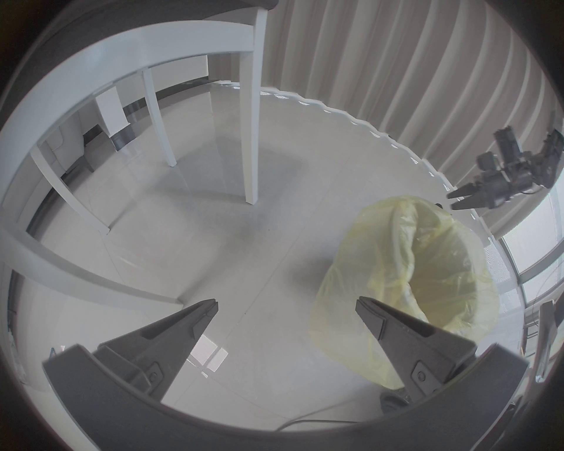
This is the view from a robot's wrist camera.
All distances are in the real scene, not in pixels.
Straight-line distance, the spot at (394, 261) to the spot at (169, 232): 479 mm.
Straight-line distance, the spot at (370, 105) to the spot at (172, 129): 1318 mm.
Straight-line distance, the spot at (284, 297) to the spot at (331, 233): 219 mm.
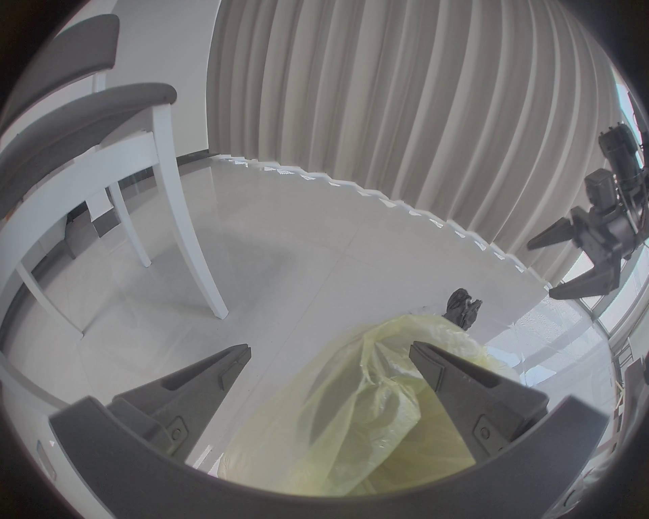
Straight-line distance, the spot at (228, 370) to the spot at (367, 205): 1041 mm.
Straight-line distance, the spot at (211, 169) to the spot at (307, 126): 860 mm.
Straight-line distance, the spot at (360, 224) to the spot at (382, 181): 514 mm.
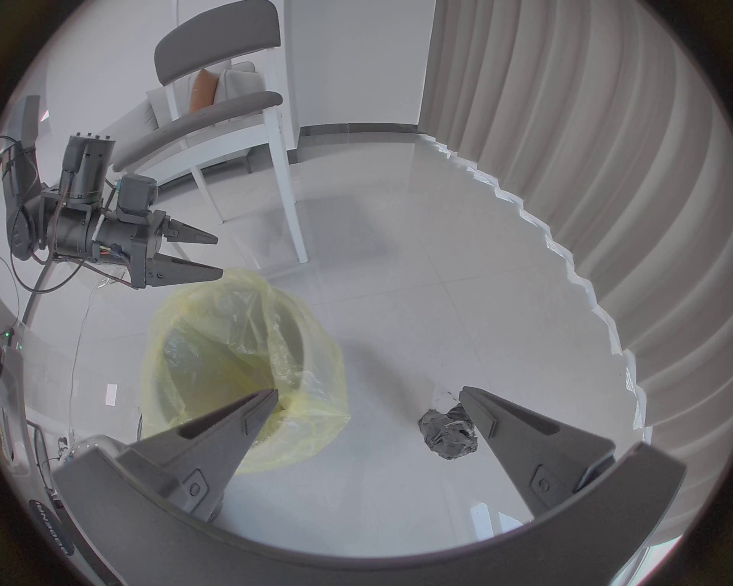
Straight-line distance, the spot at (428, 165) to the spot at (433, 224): 695 mm.
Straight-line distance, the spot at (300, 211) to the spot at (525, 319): 898 mm.
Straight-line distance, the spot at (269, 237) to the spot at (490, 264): 795 mm.
